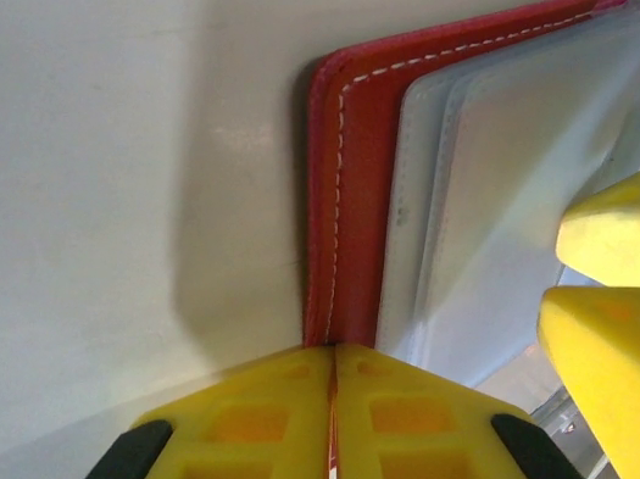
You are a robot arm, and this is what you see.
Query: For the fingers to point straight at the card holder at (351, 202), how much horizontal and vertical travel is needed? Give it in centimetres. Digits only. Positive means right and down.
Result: [0.3, -3.9]
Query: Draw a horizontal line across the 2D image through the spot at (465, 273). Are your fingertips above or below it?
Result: below
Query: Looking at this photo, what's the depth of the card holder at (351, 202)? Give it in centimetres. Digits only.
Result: 7.2
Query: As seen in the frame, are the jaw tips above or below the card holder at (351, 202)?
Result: below
